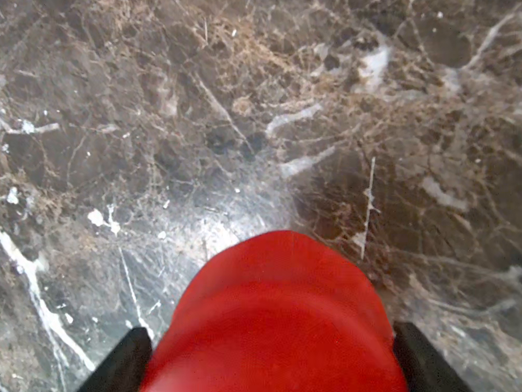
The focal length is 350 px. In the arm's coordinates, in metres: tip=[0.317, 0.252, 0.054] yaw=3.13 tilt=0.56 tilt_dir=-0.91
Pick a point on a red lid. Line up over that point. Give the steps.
Red lid: pixel (277, 376)
Spot straight below the gripper: (274, 344)
Error right in the picture ≈ 0.010 m
Error up in the picture ≈ 0.011 m, after correcting for the viewing angle (in raw pixels, the point is below the landing spot)
Picture right, in the arm's axes = (cos(yaw), sin(yaw)) = (cos(3.13), sin(3.13)) = (-1.000, 0.012)
Picture up, in the arm's axes = (-sin(yaw), cos(yaw)) = (-0.012, -1.000)
Move = error right × picture right + error up × picture up = 0.010 × (-1.000, 0.012) + 0.011 × (-0.012, -1.000) = (-0.010, -0.011) m
Goal = tip + move = (0.317, 0.252) + (-0.010, -0.011) = (0.307, 0.241) m
Length of the move = √((-0.010)² + (-0.011)²) = 0.015 m
Lined up to begin with (within 0.02 m)? 0.015 < 0.02, so yes
